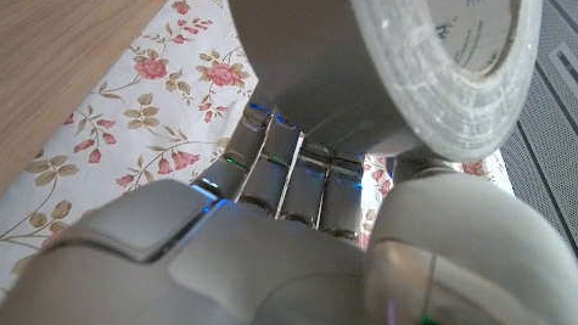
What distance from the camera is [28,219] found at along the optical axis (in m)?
0.340

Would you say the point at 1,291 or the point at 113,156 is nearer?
the point at 1,291

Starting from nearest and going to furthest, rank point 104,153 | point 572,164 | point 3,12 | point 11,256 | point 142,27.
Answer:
point 3,12 → point 11,256 → point 104,153 → point 142,27 → point 572,164

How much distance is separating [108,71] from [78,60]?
0.071 m

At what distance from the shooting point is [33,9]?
0.309m

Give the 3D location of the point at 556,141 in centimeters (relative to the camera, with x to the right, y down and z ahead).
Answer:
(128.3, -9.2, 119.2)

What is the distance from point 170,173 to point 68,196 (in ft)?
0.381

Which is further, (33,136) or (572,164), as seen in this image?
(572,164)

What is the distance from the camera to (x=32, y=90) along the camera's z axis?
336 mm

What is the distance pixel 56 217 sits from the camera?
0.348 meters

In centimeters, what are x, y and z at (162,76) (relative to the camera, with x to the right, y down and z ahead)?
(-21.8, -13.9, 48.7)

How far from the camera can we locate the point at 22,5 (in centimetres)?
29.6

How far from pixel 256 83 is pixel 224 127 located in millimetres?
119

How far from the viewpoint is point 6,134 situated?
321mm

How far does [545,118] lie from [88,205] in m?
1.827

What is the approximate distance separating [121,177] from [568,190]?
1.615 meters

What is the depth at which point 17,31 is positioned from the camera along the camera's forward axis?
299 millimetres

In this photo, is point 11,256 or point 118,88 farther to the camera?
point 118,88

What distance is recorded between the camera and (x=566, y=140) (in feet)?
3.787

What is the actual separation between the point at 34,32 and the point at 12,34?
26 mm

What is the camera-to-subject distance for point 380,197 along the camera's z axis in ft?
1.550

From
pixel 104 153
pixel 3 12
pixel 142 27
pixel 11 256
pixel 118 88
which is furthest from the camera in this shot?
pixel 142 27

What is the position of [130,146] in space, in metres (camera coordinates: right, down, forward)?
(-0.228, -0.022, 0.413)
